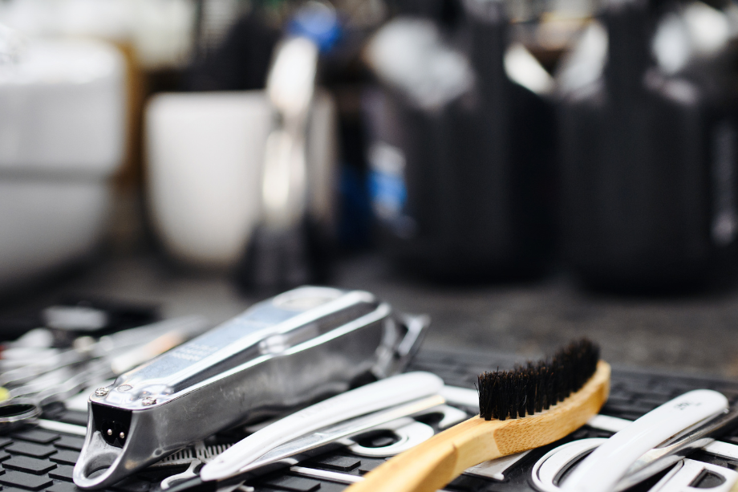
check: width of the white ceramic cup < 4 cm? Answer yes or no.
no
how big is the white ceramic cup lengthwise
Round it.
about 13 cm
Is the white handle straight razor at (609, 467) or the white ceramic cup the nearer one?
the white handle straight razor
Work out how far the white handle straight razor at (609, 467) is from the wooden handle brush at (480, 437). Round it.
about 5 cm
